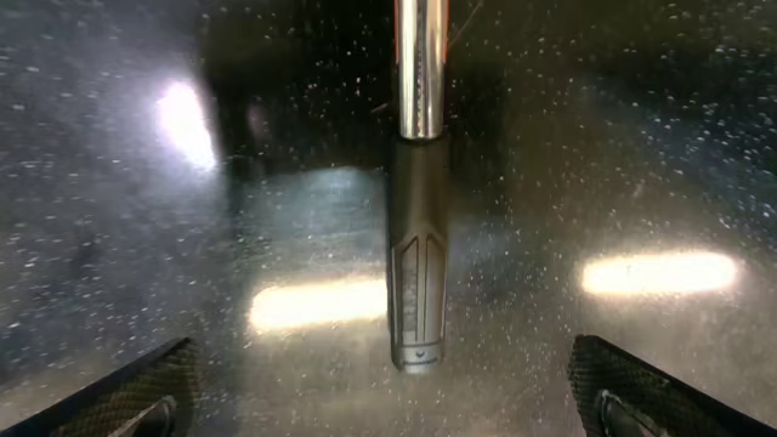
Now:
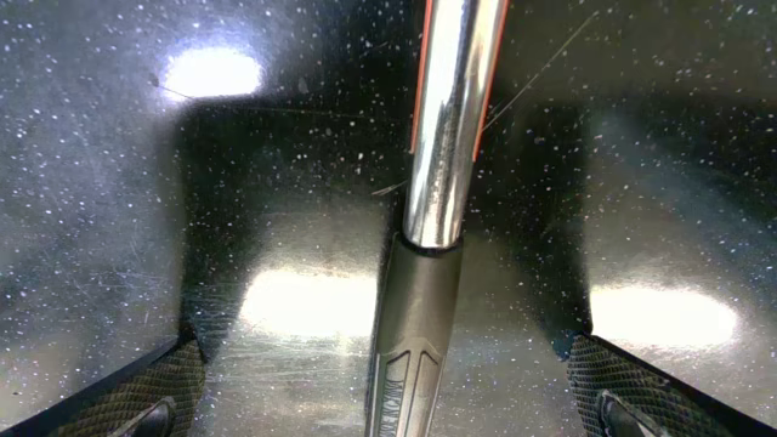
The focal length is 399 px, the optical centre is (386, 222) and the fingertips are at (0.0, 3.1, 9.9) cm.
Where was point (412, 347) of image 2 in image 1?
[418, 232]
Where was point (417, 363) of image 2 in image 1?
[424, 248]
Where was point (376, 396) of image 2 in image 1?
[396, 289]
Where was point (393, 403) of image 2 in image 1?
[410, 292]
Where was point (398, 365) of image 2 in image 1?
[410, 253]
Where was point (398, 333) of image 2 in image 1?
[405, 223]
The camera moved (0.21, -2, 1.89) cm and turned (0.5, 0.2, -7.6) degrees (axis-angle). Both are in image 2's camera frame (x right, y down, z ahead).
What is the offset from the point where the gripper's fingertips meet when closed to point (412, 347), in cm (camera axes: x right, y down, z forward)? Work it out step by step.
In image 1: (418, 232)
Lens distortion: small
Corrected for the turn = (418, 232) rotated by (-0.5, -0.2, 7.6) degrees = (415, 240)
Shift in y = 240 - 347 = -107 px
Pixels from centre = 240 - 222 = 18 px
Depth = (focal length · move down - pixels from centre · move ahead) / shift = (399 · (-2) - 18 · 1.89) / (-107) = (-798 - 34.02) / (-107) = -832.02 / (-107) = 7.8 cm
Right of the camera = (x - centre x) · depth / focal length = (412 - 386) · 7.8 / 399 = 0.5 cm
Down from the camera = (y - centre y) · depth / focal length = (347 - 222) · 7.8 / 399 = 2.4 cm
Offset = (right, down, depth) - fingertips = (0.5, 2.4, 7.8) - (0.0, 3.1, 9.9) = (0.5, -0.7, -2.1) cm
Is that point where the fingertips would close? maybe
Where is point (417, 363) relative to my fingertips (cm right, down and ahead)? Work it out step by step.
In image 1: (424, 248)
Lens distortion: small
Corrected for the turn = (424, 248) rotated by (-0.5, -0.2, 7.6) degrees = (419, 256)
Shift in y = 256 - 363 = -107 px
Pixels from centre = 256 - 222 = 34 px
Depth = (focal length · move down - pixels from centre · move ahead) / shift = (399 · (-2) - 34 · 1.89) / (-107) = (-798 - 64.26) / (-107) = -862.26 / (-107) = 8.1 cm
Right of the camera = (x - centre x) · depth / focal length = (417 - 386) · 8.1 / 399 = 0.6 cm
Down from the camera = (y - centre y) · depth / focal length = (363 - 222) · 8.1 / 399 = 2.9 cm
Offset = (right, down, depth) - fingertips = (0.6, 2.9, 8.1) - (0.0, 3.1, 9.9) = (0.6, -0.2, -1.8) cm
Is that point where the fingertips would close? maybe
